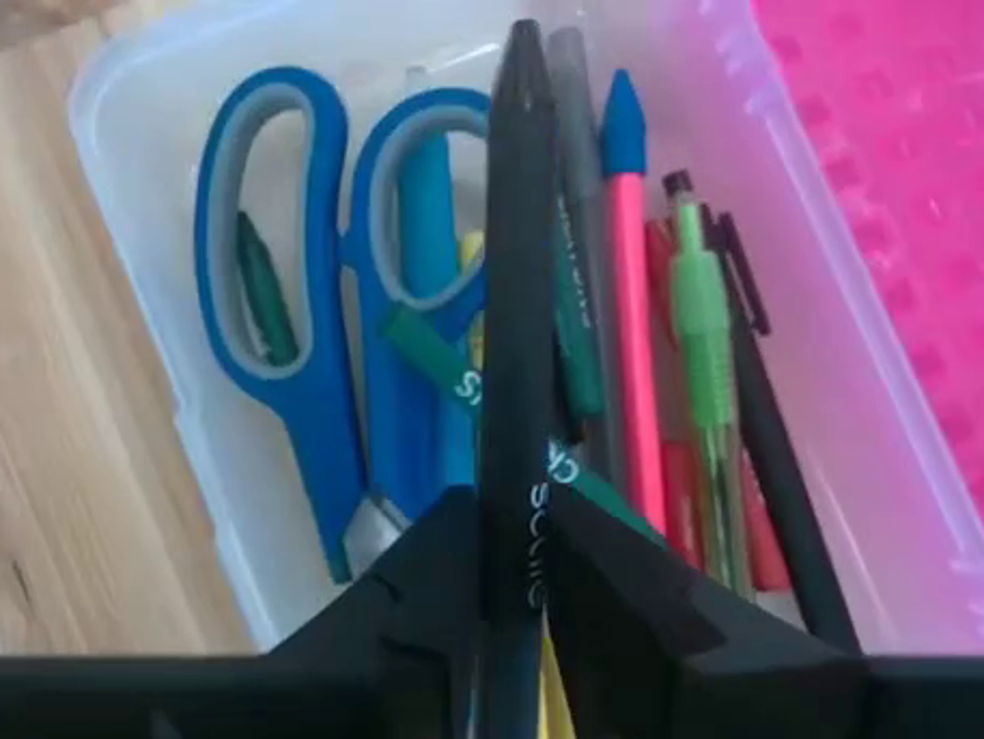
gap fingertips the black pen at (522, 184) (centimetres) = 4.9
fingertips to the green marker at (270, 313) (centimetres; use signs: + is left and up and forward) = (4.8, 1.8, 5.6)
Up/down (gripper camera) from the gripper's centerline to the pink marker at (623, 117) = up
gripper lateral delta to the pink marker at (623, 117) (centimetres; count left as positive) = -3.2
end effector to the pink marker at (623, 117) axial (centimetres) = 7.7
